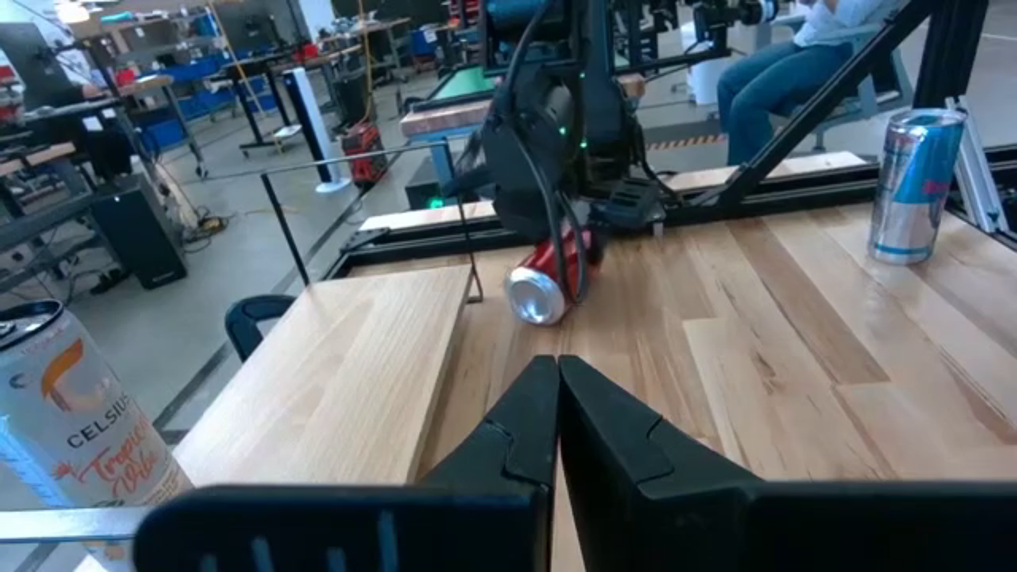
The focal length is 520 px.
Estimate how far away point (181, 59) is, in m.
4.281
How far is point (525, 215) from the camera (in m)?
0.432
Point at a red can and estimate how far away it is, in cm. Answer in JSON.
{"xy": [534, 291], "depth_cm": 49.5}
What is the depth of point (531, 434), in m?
0.070
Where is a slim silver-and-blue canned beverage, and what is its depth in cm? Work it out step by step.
Position in the image: (927, 129)
Endpoints: (899, 263), (929, 110)
Size in the image = sqrt((929 - 899)^2 + (263 - 110)^2) = 156 px
Actual size: about 13.8 cm
Distance = focal length * actual size / size in the image = 520 * 13.8 / 156 = 46.0 cm
